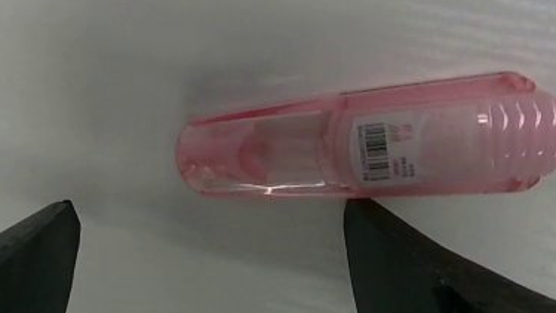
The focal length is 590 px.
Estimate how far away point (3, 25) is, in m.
0.160
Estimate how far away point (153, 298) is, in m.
0.174
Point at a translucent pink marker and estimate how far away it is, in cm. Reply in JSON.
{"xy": [473, 134], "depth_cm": 13.4}
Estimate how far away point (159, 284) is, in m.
0.171
